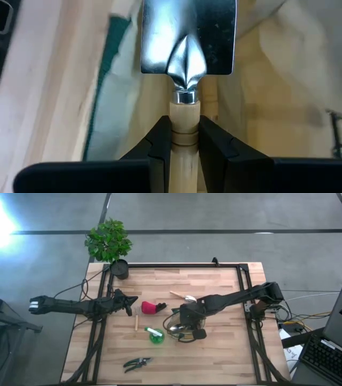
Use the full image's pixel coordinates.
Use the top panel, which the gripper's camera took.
What depth does the camera see the silver spade at (186, 37) at?
(A) 3 centimeters
(B) 17 centimeters
(C) 5 centimeters
(D) 9 centimeters
-> D
What distance is pixel (19, 63) from the camera at?
(A) 16 centimeters
(B) 25 centimeters
-> B
Check which of pixel (152, 64) and pixel (312, 78) is farther from the camera.
(A) pixel (312, 78)
(B) pixel (152, 64)
-> A
Which would the camera see as farther away: pixel (246, 151) or pixel (202, 52)?
(A) pixel (246, 151)
(B) pixel (202, 52)
-> B
Range to pixel (321, 163)?
(A) 6 centimeters
(B) 4 centimeters
-> B
